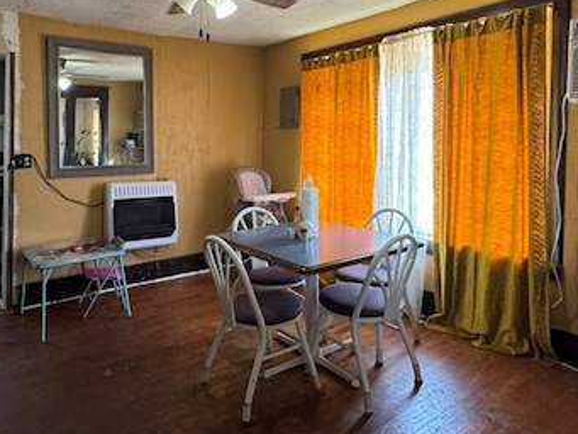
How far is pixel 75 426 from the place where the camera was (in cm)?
219

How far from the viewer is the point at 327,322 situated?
3.11 m

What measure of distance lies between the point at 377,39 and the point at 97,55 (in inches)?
92.9

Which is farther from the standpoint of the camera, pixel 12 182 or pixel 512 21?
pixel 12 182

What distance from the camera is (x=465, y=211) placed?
3168mm

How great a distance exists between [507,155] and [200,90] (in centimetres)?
278

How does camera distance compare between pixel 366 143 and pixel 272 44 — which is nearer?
pixel 366 143

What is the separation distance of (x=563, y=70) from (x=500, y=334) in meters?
1.61

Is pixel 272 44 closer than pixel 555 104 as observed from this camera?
No

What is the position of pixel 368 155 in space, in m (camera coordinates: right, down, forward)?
(0.63, -0.53, 3.75)

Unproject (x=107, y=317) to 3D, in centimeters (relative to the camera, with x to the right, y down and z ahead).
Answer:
(-137, 73, 345)

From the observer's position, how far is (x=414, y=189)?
3464mm

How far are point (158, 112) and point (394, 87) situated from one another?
2.13m

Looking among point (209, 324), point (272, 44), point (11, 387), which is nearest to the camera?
point (11, 387)

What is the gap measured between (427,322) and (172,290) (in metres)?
2.11

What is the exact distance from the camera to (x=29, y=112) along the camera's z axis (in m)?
3.42

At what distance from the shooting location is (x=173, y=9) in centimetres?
259

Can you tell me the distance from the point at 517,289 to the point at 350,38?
7.49 feet

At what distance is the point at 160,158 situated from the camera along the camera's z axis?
4.21 m

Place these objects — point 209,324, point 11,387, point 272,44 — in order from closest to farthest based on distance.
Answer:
1. point 11,387
2. point 209,324
3. point 272,44

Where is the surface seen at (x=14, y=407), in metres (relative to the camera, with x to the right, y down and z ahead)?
(-1.37, 0.92, 2.31)

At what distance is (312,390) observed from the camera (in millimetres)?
2584

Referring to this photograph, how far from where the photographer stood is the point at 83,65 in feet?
12.0
